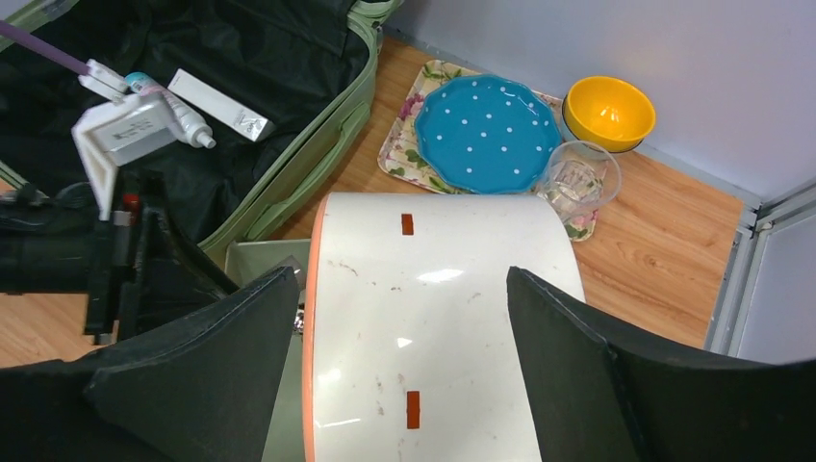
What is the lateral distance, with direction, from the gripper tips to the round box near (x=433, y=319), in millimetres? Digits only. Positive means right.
23
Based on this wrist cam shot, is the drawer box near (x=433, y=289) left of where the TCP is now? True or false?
False.
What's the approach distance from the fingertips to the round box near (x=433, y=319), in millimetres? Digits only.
33
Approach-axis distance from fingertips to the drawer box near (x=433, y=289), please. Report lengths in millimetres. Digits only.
50
